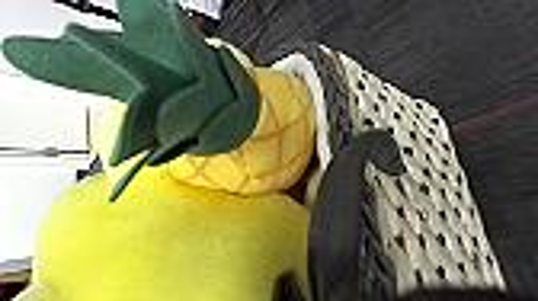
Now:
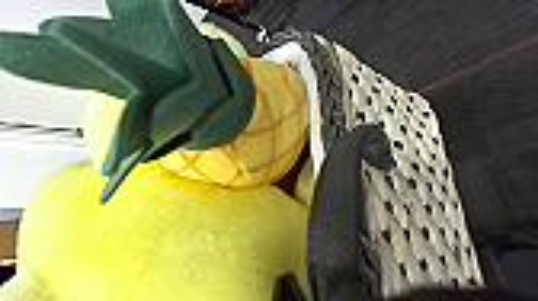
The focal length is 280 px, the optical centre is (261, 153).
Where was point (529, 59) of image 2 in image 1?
out of view
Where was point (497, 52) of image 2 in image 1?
[519, 100]
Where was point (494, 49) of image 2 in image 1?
[514, 96]
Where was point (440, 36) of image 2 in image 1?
[441, 73]
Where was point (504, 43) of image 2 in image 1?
[528, 88]
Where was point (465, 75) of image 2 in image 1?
[476, 126]
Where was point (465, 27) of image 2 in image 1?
[474, 63]
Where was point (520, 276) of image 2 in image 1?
out of view
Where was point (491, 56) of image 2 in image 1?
[510, 104]
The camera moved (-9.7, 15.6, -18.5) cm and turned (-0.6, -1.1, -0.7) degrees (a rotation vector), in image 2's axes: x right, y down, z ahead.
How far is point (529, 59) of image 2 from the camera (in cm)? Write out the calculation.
Match in image 1: out of view, so can't triangulate
Depth ≈ 65.8 cm
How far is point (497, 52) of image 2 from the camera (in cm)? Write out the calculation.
Match in image 1: (519, 100)
Lens distortion: small
With the camera's turn undone = (519, 100) rotated by (0.6, 1.1, 0.7) degrees = (530, 99)
Shift in y = 99 - 52 = 47 px
Pixels from centre = 99 - 153 = -54 px
Depth = (focal length * move down - pixels from centre * move ahead) / shift = (280 * 15.6 - (-54) * (-18.5)) / 47 = (4368 - 999) / 47 = 3369 / 47 = 71.7 cm
